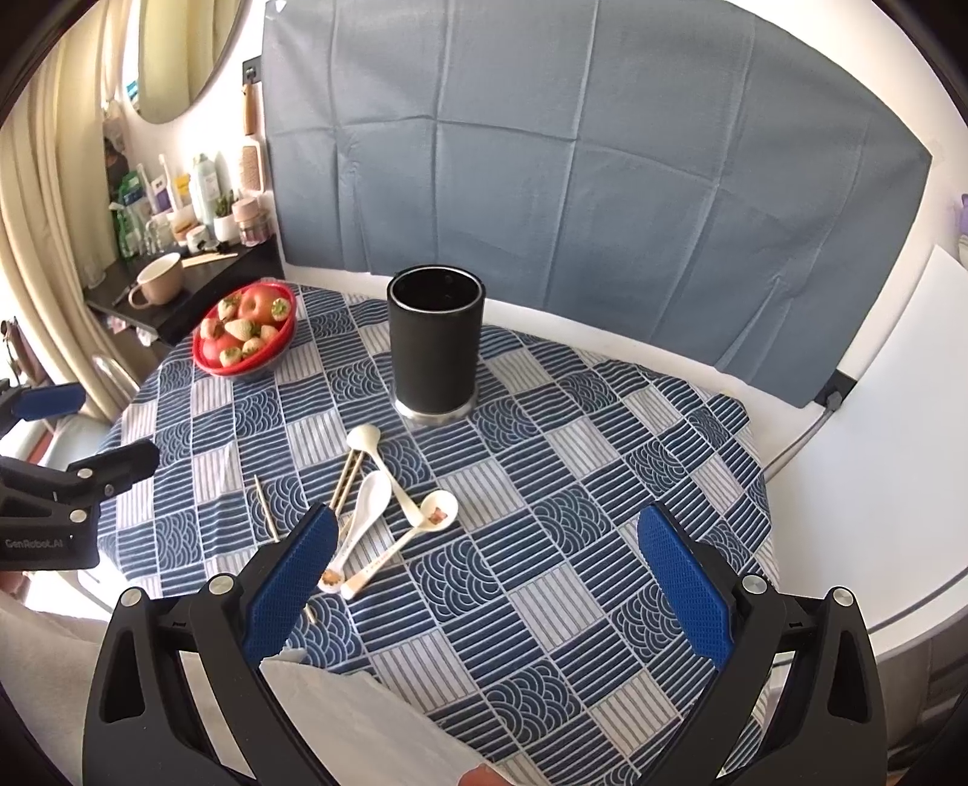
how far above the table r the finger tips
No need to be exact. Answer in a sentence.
The drop is 25 cm.
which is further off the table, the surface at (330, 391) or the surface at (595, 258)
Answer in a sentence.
The surface at (595, 258) is higher.
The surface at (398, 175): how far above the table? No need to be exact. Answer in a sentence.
Its height is 21 cm.
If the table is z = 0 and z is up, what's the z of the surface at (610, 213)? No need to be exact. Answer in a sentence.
Its height is 22 cm.
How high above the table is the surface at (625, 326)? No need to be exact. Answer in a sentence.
It's 3 cm up.
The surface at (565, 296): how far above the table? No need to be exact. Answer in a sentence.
It's 5 cm up.
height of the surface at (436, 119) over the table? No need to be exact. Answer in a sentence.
It's 32 cm up.
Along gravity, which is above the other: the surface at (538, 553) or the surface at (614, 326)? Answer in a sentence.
It's the surface at (614, 326).
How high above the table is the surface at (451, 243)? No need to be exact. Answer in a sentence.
It's 10 cm up.
